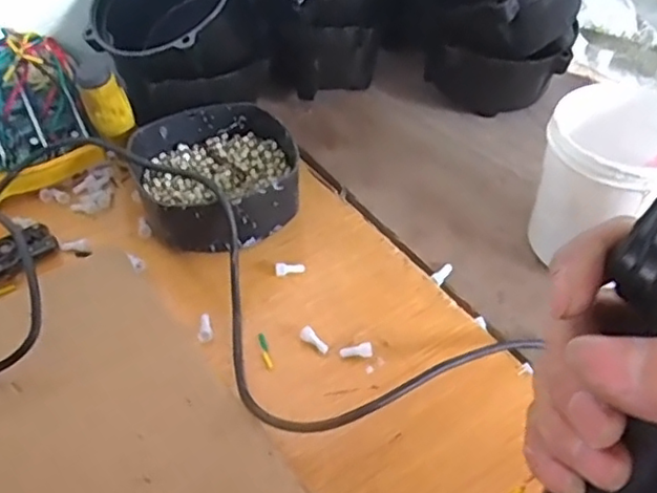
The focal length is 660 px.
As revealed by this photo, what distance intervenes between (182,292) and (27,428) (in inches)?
5.02

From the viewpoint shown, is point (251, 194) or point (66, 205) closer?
point (251, 194)

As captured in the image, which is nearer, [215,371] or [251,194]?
[215,371]

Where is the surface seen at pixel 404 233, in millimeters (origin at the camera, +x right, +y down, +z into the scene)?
(57, -10, 496)

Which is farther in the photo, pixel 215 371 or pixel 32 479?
pixel 215 371

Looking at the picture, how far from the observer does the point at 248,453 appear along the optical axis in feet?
1.177

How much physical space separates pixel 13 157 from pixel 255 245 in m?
0.219

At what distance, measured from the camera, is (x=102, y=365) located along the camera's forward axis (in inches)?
16.04

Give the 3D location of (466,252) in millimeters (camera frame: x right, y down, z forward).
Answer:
(101, 4, 480)

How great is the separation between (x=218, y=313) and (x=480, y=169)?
0.252m

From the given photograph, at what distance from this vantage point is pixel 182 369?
404mm

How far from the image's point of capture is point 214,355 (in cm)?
41.2

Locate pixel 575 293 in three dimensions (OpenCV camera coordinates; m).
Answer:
(0.071, 0.013, 0.188)

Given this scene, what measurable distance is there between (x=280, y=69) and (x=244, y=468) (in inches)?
14.48

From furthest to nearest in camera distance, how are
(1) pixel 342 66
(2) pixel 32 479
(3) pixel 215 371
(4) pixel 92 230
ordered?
(1) pixel 342 66
(4) pixel 92 230
(3) pixel 215 371
(2) pixel 32 479

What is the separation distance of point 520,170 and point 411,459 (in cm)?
28.3

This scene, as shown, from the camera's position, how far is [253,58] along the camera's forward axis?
0.560 metres

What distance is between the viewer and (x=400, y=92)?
0.637 meters

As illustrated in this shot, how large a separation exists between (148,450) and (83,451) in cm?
3.7

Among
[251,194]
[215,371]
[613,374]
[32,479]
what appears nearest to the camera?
[613,374]

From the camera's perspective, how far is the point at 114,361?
0.409 metres

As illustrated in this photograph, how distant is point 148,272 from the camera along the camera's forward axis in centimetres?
46.7

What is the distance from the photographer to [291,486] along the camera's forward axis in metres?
0.346
